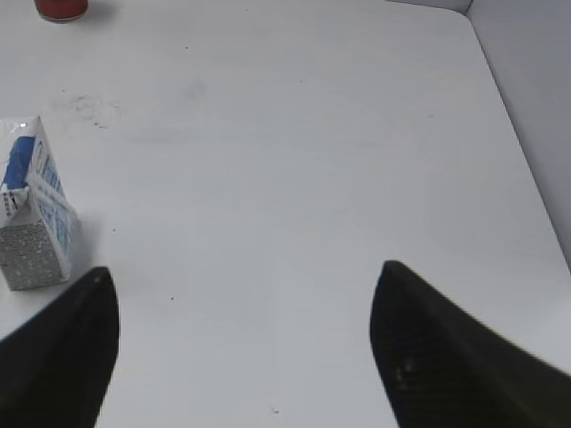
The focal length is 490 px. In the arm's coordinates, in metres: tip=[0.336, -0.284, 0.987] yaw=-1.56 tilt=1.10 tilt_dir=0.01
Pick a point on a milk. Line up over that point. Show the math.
Milk: pixel (19, 212)
Spot straight below the gripper: below the image
Error right in the image: about -0.131 m
Error up in the image: about 0.123 m
Image right, in the arm's axes = (cos(yaw), sin(yaw)) = (cos(-1.56), sin(-1.56)) = (0.011, -1.000)
Image up, in the arm's axes = (-sin(yaw), cos(yaw)) = (1.000, 0.011)
Move = error right * image right + error up * image up = -0.131 * (0.011, -1.000) + 0.123 * (1.000, 0.011) = (0.122, 0.132) m
Target = tip + move = (0.336, -0.284) + (0.122, 0.132) = (0.458, -0.152) m
Length of the move = sqrt(0.122^2 + 0.132^2) = 0.180 m
Lined up already (within 0.02 m)? 0.180 >= 0.02, so no
